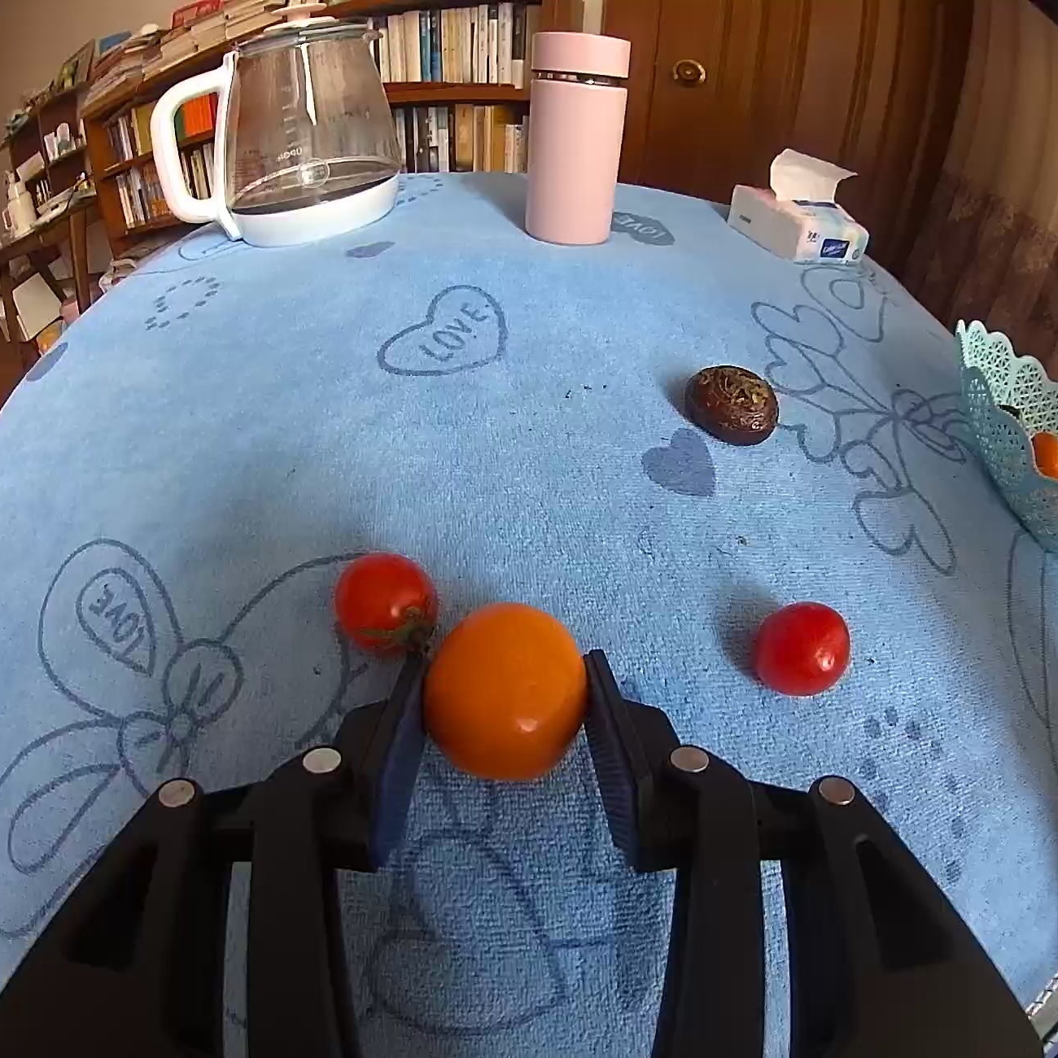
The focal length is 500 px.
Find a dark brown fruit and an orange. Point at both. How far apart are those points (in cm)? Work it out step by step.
Dark brown fruit: pixel (729, 402), depth ≈ 18.0 cm
Orange: pixel (508, 677), depth ≈ 9.9 cm
Difference in the image plane ≈ 12.1 cm
Depth difference = 18.0 - 9.9 = 8.1 cm
Total distance = √(difference in the image plane² + depth difference²) = √(12.1² + 8.1²) = 14.6 cm
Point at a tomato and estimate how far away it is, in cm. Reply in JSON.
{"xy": [802, 644], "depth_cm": 11.6}
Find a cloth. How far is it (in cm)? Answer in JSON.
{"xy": [462, 395], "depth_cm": 19.8}
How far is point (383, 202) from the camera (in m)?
0.325
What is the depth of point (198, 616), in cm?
13.4
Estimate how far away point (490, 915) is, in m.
0.090
